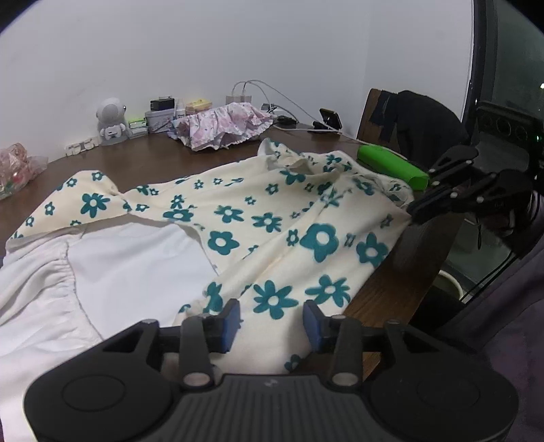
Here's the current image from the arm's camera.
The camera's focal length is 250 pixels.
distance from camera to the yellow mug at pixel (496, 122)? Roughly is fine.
This image doesn't seem to have a yellow mug in it.

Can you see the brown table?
Yes.

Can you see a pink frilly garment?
Yes.

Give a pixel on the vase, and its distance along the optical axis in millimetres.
The camera can't see the vase from here.

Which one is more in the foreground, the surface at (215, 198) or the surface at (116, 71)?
That would be the surface at (215, 198).

